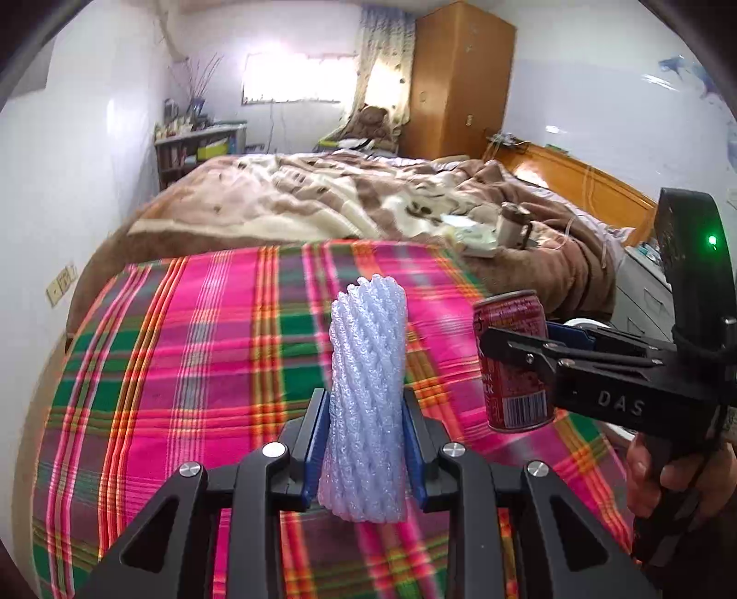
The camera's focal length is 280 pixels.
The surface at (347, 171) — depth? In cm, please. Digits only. 102.7
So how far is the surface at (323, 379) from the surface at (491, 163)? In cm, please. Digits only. 172.6
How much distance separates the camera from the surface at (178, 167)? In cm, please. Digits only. 158.1
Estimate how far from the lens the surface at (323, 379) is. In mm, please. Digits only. 241
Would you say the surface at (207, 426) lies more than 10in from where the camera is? no
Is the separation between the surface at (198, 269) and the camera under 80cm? yes
